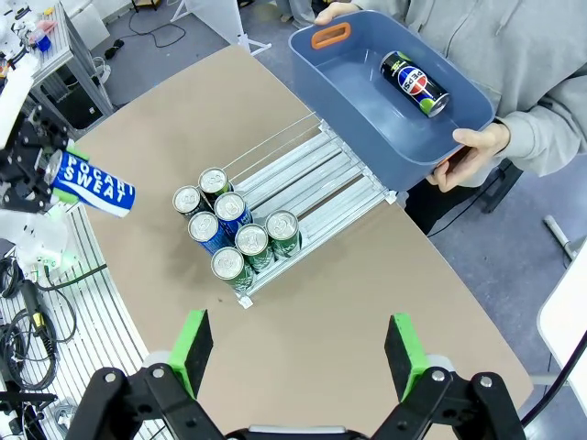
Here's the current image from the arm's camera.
Between pixel x=85, y=247 and pixel x=482, y=281, the one more in the foreground is pixel x=85, y=247.
From the lens, pixel x=435, y=123 is about 500 millimeters away.
The distance between the lens and pixel x=36, y=208 is 303 millimeters.
Pixel x=569, y=118 lies at roughly 394 millimeters from the camera.
